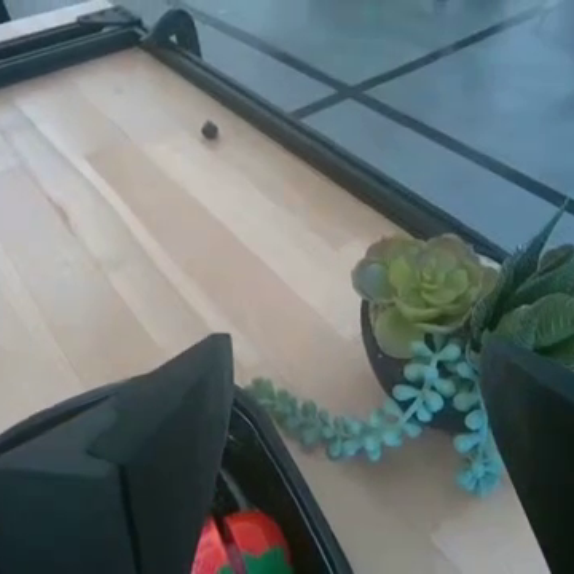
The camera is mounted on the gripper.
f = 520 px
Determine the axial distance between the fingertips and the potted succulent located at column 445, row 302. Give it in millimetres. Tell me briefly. About 125 mm, forward only.
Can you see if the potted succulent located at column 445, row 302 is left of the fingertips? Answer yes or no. No
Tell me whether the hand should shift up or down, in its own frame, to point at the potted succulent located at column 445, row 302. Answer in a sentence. Go down.
